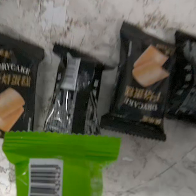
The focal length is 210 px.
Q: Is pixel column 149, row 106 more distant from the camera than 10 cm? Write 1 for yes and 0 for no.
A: 1
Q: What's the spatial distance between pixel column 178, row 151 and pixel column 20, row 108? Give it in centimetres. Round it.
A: Roughly 15 cm
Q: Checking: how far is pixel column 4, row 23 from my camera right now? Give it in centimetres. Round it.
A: Roughly 18 cm
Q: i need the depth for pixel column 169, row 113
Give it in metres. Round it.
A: Roughly 0.19 m
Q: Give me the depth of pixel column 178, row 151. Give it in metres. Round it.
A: Roughly 0.21 m
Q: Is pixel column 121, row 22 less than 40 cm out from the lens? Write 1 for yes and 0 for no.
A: 1
